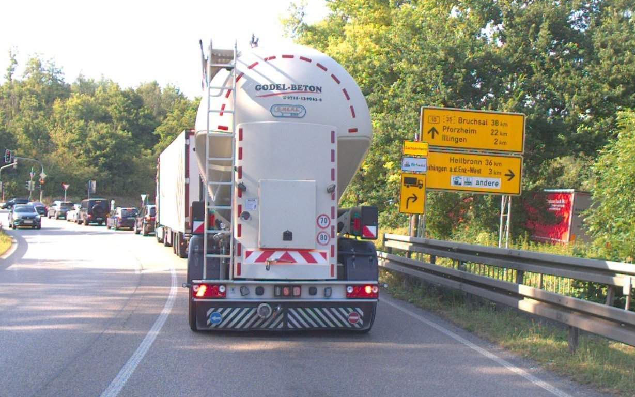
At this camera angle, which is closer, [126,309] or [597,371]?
[597,371]

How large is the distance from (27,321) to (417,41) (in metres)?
19.4

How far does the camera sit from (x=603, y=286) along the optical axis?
39.9 ft

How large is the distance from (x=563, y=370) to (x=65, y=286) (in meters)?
11.6

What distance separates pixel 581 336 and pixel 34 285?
453 inches

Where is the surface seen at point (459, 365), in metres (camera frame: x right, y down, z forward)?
(1.52, 1.70, 8.89)

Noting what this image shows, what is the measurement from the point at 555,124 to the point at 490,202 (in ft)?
11.5

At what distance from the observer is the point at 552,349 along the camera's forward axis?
9.59 metres

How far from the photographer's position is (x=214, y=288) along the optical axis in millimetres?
10550

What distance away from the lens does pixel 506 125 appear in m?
21.7

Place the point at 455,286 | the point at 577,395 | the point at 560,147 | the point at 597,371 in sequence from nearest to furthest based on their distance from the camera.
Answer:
the point at 577,395, the point at 597,371, the point at 455,286, the point at 560,147

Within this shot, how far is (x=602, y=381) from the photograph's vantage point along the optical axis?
25.6 feet

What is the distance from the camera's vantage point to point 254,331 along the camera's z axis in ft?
35.9

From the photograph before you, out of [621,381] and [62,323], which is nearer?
[621,381]

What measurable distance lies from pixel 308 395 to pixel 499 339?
4197mm

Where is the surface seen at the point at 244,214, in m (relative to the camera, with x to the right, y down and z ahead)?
(-0.96, 0.20, 10.85)

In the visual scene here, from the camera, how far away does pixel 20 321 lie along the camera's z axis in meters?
11.9

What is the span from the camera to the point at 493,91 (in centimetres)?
2752

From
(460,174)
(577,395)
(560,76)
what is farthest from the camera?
(560,76)

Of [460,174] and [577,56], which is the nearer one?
[460,174]

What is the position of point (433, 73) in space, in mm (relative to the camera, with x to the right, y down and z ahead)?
(3782, -3859, 27217)

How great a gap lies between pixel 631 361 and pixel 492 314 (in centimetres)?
317

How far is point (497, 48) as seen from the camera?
100 ft
